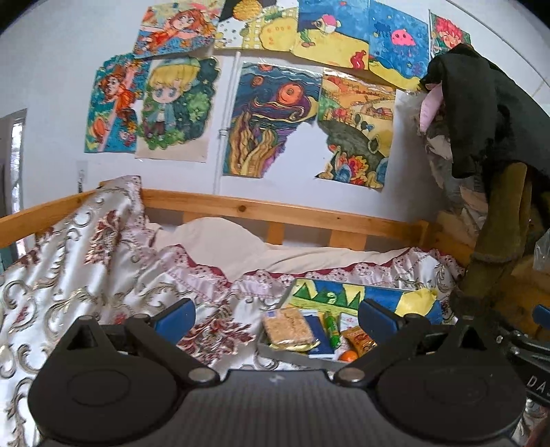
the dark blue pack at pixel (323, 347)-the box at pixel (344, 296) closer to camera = dark blue pack
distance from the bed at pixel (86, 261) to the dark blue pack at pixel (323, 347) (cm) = 45.7
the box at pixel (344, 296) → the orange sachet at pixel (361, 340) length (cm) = 17.6
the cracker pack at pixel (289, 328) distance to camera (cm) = 43.0
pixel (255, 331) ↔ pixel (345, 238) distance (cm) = 43.1
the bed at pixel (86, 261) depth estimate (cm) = 37.3
